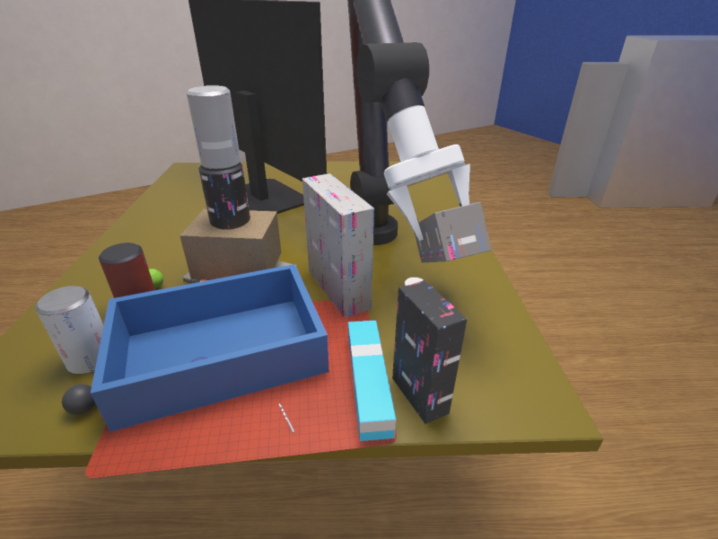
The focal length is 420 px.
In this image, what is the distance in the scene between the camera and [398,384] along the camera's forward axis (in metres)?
0.613

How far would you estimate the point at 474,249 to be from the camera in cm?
58.7

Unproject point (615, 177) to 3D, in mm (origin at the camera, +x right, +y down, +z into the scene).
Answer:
(1531, -550, 2511)

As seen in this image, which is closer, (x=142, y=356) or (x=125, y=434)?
(x=125, y=434)

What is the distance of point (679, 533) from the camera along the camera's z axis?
1.039 m

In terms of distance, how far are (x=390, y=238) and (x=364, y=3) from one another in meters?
0.461

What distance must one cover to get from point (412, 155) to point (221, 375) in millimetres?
427

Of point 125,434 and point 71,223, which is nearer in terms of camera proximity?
point 125,434

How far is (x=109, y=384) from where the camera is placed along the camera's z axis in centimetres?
52.1

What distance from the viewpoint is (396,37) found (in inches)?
26.47

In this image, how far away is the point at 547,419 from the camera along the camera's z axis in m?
0.569

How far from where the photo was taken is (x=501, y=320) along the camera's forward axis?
744mm

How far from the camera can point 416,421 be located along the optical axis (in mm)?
566

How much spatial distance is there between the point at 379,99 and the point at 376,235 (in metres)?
0.339

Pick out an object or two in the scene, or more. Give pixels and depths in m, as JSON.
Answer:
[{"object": "can", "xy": [73, 326], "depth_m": 0.586}, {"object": "box", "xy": [370, 383], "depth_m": 0.571}]

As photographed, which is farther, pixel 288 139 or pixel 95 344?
pixel 288 139

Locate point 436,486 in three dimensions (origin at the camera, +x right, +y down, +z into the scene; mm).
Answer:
(210, 586, 1135)

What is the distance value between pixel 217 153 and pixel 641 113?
2.502 m
